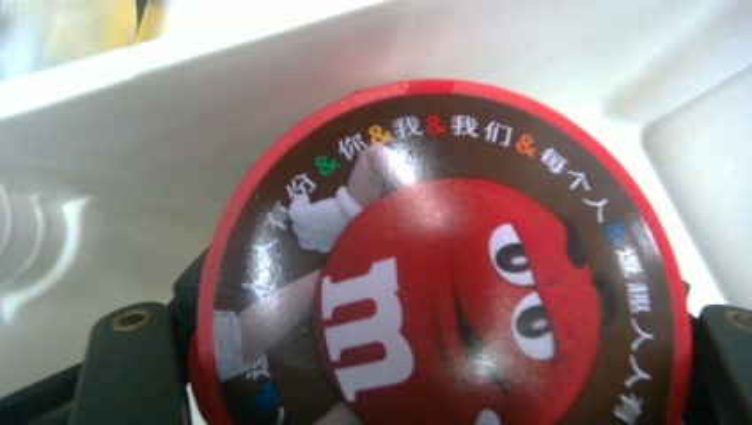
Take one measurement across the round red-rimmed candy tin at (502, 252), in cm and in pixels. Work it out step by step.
Physical span ≈ 5.5 cm
Opposite edges: (208, 252), (671, 252)
Span in the image = 671 - 208 = 463 px
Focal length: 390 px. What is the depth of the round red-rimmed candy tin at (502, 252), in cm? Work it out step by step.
Depth = focal length × physical span / span in the image = 390 × 5.5 / 463 = 4.6 cm
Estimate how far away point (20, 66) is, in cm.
13.0
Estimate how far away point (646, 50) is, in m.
0.102
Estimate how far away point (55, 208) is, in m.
0.065
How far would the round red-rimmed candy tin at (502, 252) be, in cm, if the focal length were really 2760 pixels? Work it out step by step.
Depth = focal length × physical span / span in the image = 2760 × 5.5 / 463 = 32.8 cm
